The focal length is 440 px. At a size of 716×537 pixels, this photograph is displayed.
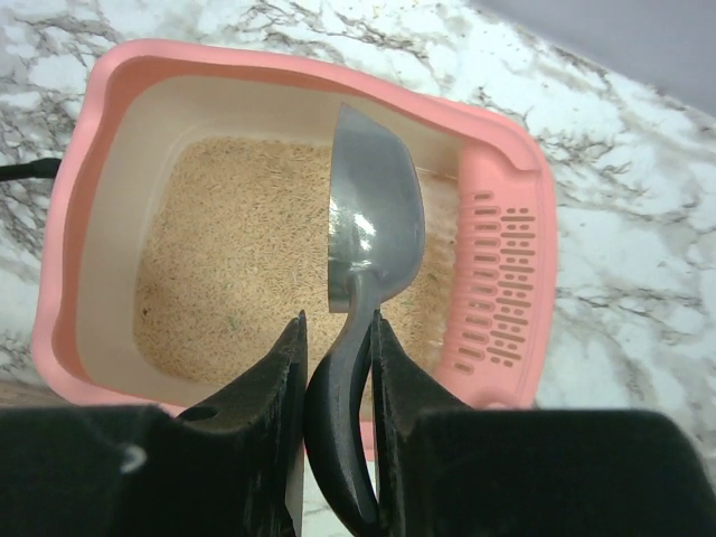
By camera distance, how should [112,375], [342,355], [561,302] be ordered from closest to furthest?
[342,355]
[112,375]
[561,302]

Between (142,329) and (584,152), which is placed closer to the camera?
(142,329)

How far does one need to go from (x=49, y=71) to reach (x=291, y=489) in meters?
0.499

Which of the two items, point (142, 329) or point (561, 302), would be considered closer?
point (142, 329)

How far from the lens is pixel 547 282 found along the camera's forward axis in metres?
0.336

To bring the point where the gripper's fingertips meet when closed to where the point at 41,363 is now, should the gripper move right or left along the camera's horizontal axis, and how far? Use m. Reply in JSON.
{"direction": "left", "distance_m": 0.170}

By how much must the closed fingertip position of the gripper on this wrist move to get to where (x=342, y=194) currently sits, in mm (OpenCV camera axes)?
(-1, -50, 23)

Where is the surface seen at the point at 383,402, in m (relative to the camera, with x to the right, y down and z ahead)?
(0.004, 0.025, 0.083)

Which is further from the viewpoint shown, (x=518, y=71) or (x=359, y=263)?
(x=518, y=71)

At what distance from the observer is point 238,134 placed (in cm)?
41.5

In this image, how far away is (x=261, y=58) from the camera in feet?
0.920

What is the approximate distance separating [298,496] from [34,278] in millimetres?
418

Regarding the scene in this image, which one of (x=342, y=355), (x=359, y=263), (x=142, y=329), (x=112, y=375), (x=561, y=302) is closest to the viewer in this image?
(x=342, y=355)

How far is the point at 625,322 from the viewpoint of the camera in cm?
42.7

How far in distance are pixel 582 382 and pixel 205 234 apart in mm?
384

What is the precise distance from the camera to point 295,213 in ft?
1.324

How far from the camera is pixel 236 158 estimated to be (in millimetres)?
415

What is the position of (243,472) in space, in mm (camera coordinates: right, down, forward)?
(-15, 26, 57)

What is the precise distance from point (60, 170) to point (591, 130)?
465 mm

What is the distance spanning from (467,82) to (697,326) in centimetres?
33.5

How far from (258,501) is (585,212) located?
452 millimetres

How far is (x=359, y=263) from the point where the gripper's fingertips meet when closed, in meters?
0.032

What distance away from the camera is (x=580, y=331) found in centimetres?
42.4

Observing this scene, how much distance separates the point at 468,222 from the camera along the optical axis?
34.5 centimetres

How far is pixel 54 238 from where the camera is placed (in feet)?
0.852

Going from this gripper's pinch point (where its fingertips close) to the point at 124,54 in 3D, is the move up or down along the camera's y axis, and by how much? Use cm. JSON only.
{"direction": "up", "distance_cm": 14.9}

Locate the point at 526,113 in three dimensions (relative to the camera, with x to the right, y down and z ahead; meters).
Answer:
(0.169, -0.160, 0.445)
